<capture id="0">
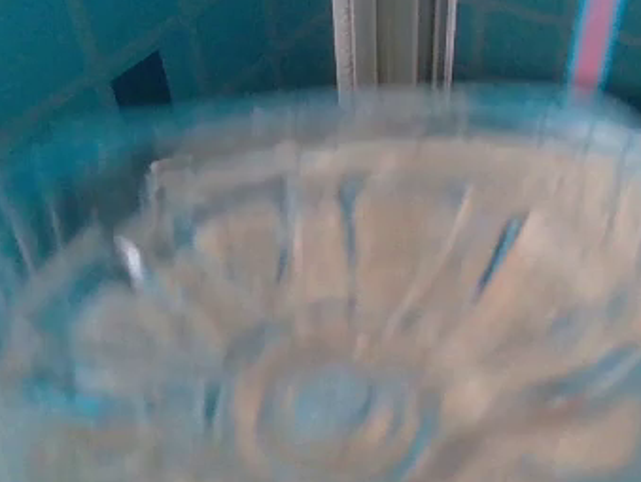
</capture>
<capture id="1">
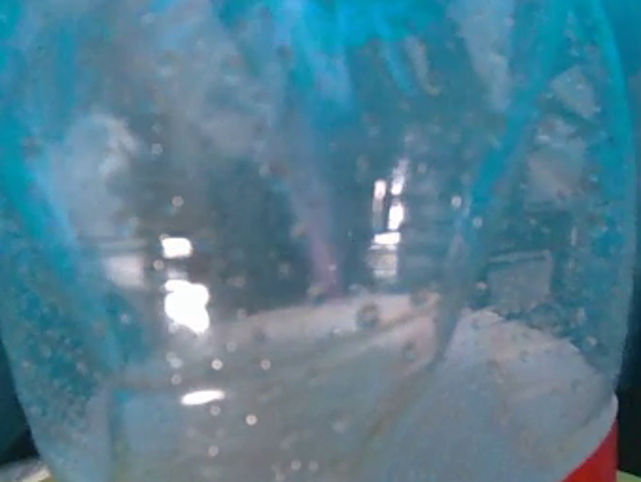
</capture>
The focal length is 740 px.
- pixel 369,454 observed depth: 5.6cm
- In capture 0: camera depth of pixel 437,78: 32.6cm
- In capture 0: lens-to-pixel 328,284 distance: 21.0cm
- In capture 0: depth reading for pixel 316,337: 20.3cm
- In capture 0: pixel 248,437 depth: 18.3cm
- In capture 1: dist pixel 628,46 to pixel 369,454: 20.2cm
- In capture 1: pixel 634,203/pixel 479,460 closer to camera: Pixel 479,460
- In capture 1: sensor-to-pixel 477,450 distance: 5.7cm
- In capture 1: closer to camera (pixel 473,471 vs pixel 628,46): Pixel 473,471
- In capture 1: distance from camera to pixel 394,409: 5.8cm
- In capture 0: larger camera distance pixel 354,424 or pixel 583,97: Pixel 583,97
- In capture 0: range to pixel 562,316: 20.3cm
